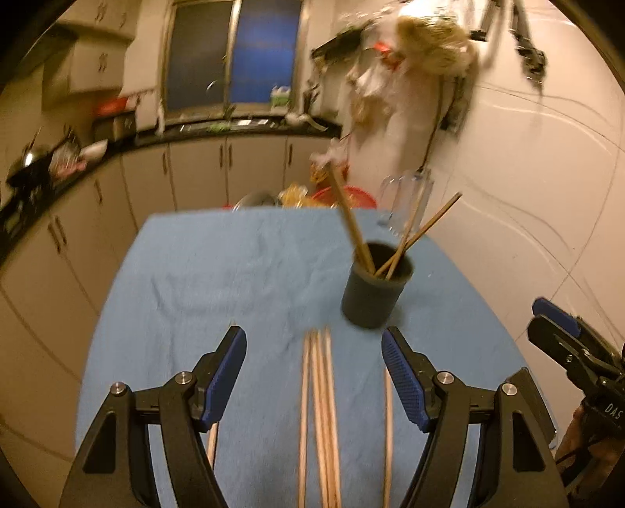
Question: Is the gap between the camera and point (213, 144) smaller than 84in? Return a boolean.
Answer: true

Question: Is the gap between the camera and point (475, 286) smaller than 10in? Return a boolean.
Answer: false

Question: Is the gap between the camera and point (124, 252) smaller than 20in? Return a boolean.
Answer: false

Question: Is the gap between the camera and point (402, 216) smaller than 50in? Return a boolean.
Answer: true

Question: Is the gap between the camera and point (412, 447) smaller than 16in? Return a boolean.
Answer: true

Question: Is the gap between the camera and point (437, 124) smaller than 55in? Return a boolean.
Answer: true

